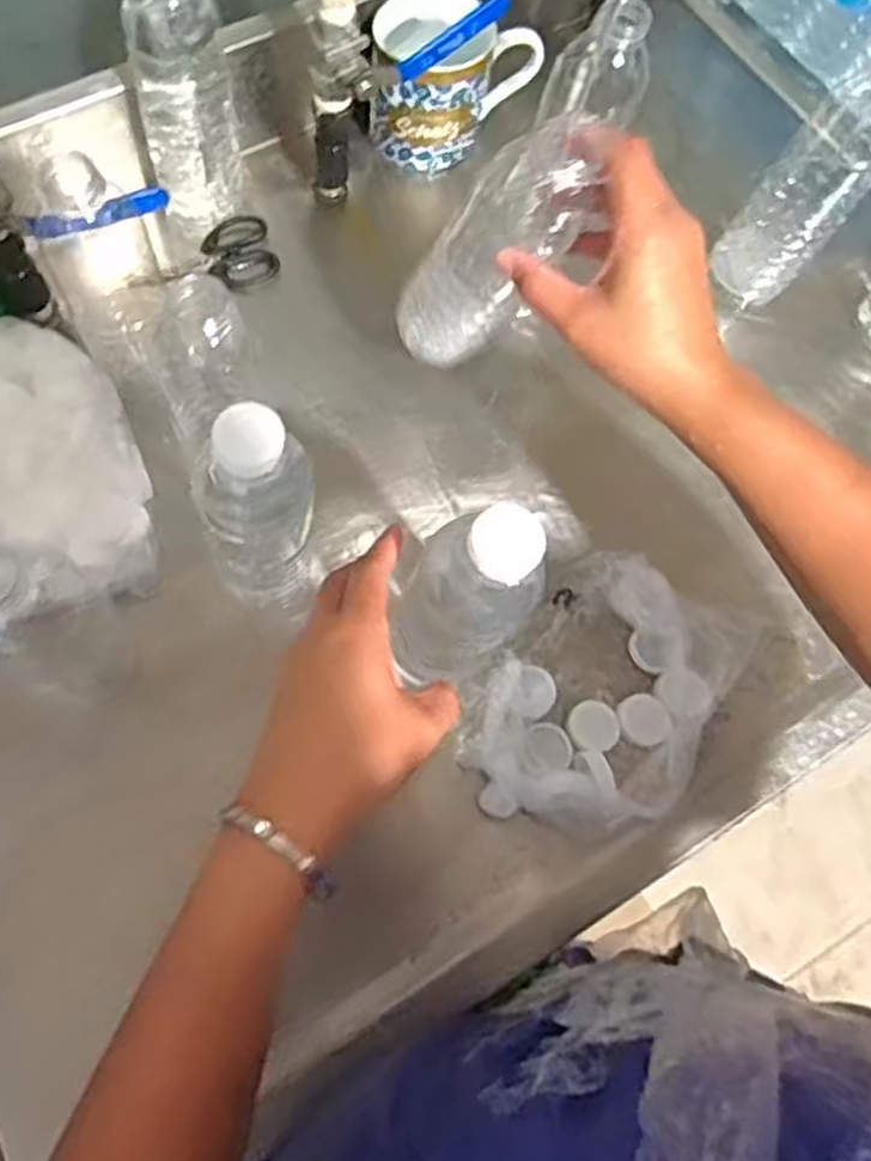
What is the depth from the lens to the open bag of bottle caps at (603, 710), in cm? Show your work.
Opposite edges: (660, 570), (491, 818)
True span across the view ≈ 18.6 cm
Span in the image = √((660 - 491)² + (818 - 570)²) = 300 px
Focal length ≈ 840 px
Distance from the camera = focal length · true span / span in the image = 840 · 18.6 / 300 = 52.1 cm
